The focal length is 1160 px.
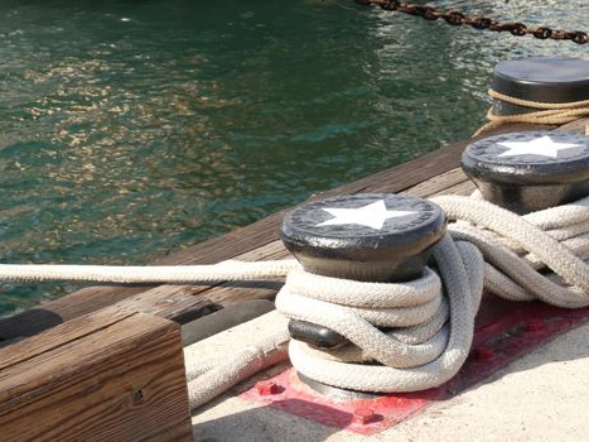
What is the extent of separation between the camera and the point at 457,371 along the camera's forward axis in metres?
3.24

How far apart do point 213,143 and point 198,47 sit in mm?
3911

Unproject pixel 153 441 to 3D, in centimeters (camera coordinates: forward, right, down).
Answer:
(273, -33, 52)

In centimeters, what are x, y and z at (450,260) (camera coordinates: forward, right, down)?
(333, 45, 11)

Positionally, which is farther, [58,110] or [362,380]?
[58,110]

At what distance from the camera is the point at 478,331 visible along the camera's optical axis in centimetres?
356

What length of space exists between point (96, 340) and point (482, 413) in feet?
3.46

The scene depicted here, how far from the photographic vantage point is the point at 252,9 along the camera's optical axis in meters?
15.7

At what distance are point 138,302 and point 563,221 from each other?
1422 mm

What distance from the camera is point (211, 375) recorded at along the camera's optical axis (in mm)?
3212

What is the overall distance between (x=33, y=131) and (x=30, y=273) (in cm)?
585

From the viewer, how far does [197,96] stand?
1108 centimetres

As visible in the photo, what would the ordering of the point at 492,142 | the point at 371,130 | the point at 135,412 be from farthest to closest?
the point at 371,130 → the point at 492,142 → the point at 135,412

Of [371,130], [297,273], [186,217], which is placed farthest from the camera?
[371,130]

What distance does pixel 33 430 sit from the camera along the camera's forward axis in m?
2.45

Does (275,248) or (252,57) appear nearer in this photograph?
(275,248)

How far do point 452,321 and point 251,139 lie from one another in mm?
6621

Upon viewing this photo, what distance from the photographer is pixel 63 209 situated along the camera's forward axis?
322 inches

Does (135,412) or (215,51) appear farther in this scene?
(215,51)

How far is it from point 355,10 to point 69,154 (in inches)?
286

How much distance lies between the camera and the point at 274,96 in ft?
36.5

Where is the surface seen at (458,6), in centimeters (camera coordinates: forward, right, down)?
(1676, 236, -308)

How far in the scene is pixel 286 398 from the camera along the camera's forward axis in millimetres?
3208
